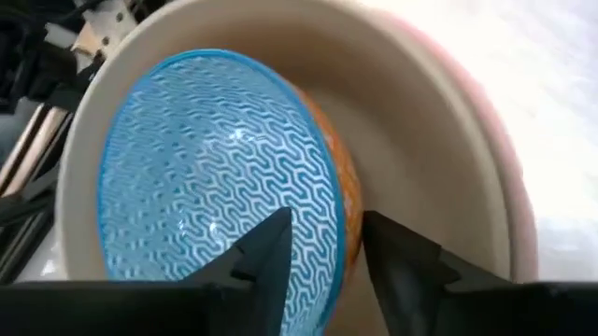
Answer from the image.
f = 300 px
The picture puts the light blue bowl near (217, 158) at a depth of 12.4 centimetres.
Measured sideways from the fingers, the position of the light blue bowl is 4.4 centimetres to the left.
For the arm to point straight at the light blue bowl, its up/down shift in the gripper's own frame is 1.6 centimetres up.
